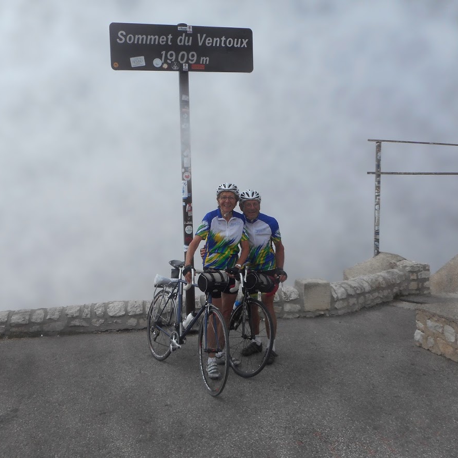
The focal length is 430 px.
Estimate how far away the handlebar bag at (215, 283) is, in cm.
387.9
